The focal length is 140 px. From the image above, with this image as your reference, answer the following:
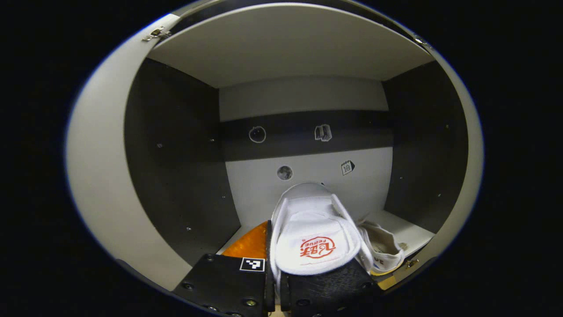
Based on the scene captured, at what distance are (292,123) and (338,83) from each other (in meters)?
0.19

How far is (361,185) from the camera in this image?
348 millimetres

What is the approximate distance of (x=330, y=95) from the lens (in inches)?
12.22

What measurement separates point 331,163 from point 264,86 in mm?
282

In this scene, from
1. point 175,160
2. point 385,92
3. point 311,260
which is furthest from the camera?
point 385,92

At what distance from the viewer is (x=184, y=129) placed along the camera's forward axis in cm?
19.8

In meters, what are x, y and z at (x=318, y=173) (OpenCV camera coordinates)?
(0.096, 0.037, 0.348)

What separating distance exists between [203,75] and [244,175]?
300mm

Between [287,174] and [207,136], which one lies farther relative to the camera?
[287,174]

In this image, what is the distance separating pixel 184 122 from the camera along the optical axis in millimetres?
199

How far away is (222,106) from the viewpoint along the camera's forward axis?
0.33 meters

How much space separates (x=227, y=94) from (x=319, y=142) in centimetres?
28.2

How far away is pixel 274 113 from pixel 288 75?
0.412 ft

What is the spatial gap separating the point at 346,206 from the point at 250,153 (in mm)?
319

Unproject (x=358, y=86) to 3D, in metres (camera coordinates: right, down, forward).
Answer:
(0.218, -0.235, 0.298)

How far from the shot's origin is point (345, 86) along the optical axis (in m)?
0.30

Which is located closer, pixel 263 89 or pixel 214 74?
pixel 214 74

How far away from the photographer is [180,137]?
0.19m

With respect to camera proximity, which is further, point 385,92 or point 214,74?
point 385,92

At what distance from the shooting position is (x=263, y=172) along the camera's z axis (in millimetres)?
355

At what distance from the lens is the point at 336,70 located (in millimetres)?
259

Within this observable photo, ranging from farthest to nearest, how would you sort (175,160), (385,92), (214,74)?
(385,92) → (214,74) → (175,160)

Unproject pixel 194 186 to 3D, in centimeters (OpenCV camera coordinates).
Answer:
(-15.8, 5.3, 21.9)
